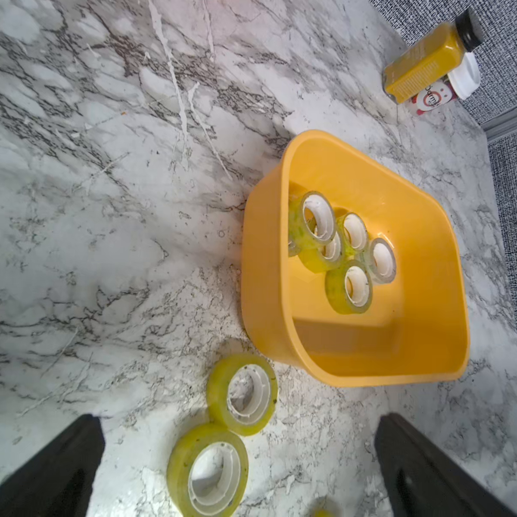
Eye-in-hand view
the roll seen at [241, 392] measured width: 0.048m
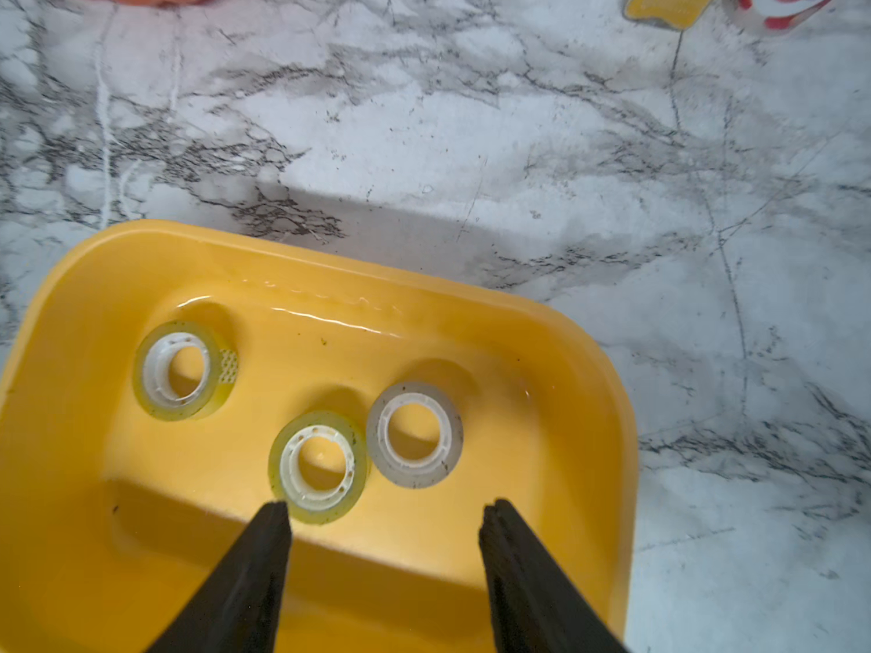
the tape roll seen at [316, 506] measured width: 0.048m
